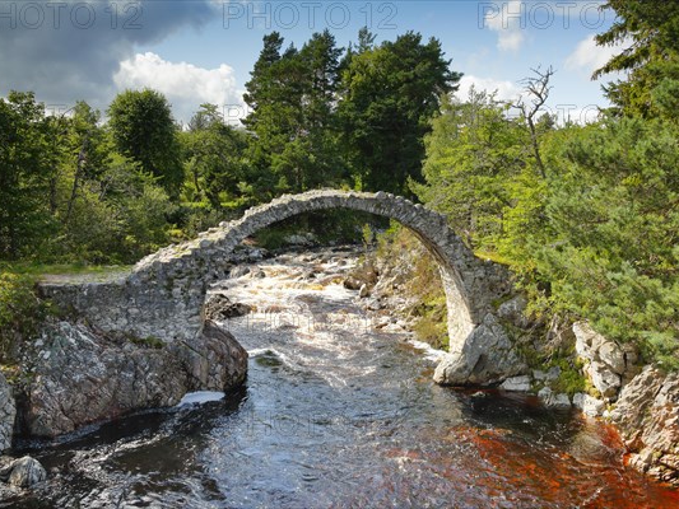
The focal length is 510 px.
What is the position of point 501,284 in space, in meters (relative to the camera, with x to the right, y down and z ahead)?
(5.55, 1.03, 17.52)

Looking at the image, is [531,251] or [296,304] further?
[296,304]

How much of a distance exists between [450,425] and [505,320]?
4.85 metres

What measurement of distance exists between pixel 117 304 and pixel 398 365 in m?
9.61

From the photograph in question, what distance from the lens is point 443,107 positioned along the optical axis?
134 ft

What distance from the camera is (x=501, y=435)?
13.2 metres

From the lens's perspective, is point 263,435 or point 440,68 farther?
point 440,68

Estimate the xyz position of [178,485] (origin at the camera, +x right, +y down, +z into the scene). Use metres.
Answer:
(-3.37, 4.86, 10.85)

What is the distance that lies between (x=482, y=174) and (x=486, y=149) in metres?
1.04

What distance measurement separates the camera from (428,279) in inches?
955

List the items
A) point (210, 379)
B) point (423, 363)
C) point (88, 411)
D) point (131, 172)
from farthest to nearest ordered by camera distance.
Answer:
1. point (131, 172)
2. point (423, 363)
3. point (210, 379)
4. point (88, 411)

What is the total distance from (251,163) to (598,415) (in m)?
39.3

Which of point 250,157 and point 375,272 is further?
point 250,157

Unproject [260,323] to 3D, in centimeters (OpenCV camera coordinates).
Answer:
(-364, 321, 2380)

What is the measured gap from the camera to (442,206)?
22.2 metres

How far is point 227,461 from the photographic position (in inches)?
472

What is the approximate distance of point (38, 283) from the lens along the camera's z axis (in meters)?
14.5

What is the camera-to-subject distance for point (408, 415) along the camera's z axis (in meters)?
14.5

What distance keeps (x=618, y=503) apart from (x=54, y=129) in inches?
883

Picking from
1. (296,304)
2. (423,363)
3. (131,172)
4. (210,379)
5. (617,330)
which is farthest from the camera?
(131,172)

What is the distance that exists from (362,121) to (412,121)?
534cm

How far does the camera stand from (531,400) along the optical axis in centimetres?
1558

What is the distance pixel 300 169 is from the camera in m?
46.6
